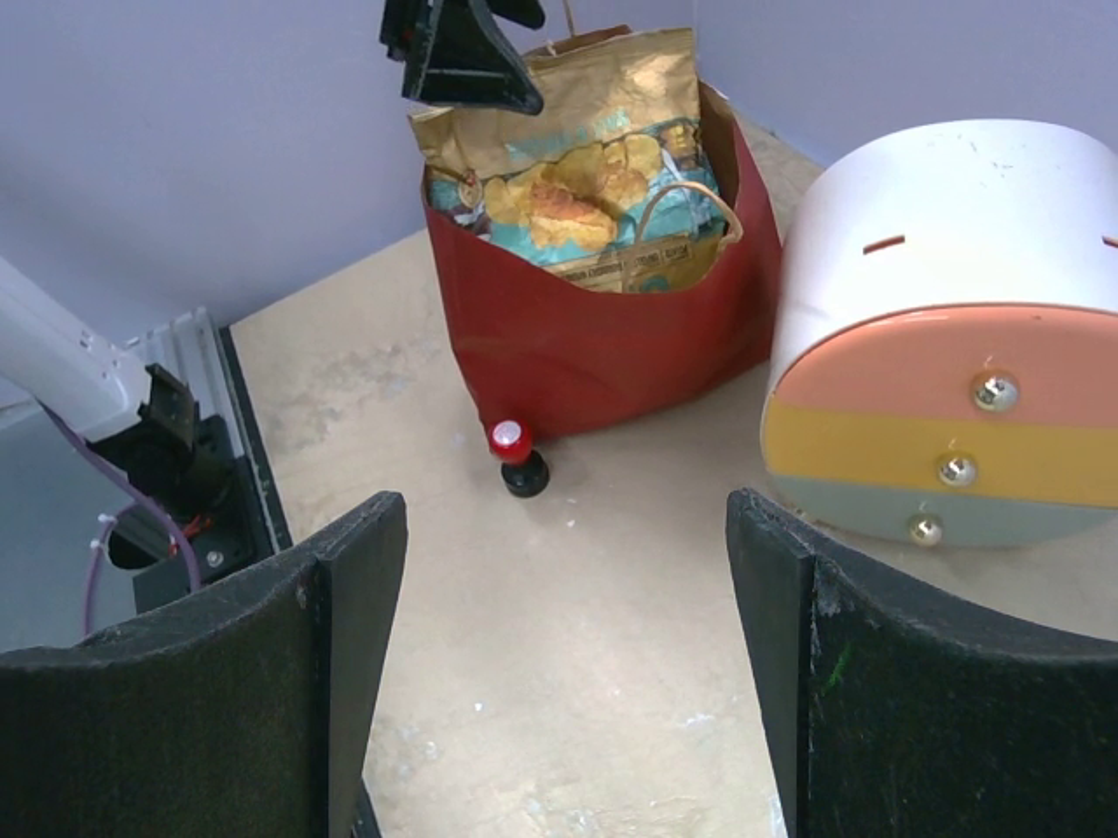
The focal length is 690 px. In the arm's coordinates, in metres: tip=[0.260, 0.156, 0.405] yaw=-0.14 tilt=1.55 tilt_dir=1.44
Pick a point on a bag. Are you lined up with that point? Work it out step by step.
Bag: at (556, 187)
Spot straight below the gripper: (683, 801)
Gap right in the image ≈ -0.042 m
Gap up in the image ≈ 0.368 m
Image right, in the arm's axes = (cos(yaw), sin(yaw)) = (cos(-0.14), sin(-0.14)) = (0.990, -0.140)
Image up, in the arm's axes = (-sin(yaw), cos(yaw)) = (0.140, 0.990)
Move = gap right × image right + gap up × image up = -0.042 × (0.990, -0.140) + 0.368 × (0.140, 0.990) = (0.010, 0.370) m
Target = tip + move = (0.260, 0.156) + (0.010, 0.370) = (0.270, 0.526) m
Distance to move = √(0.010² + 0.370²) = 0.370 m
Lined up (within 0.02 m)? 0.370 ≥ 0.02, so no
